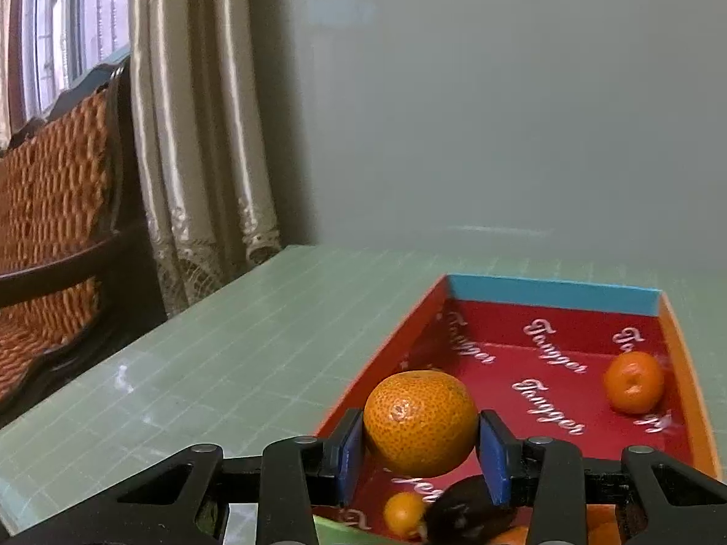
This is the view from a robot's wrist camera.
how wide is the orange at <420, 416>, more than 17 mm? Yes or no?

Yes

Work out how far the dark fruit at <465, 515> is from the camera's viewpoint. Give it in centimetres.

The camera sees the dark fruit at <465, 515> at a depth of 16.4 cm.

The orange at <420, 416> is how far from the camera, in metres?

In this image, the depth of the orange at <420, 416> is roughly 0.128 m.

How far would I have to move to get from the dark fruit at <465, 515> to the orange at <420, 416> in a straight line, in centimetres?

The straight-line distance between the dark fruit at <465, 515> and the orange at <420, 416> is 6.2 cm.

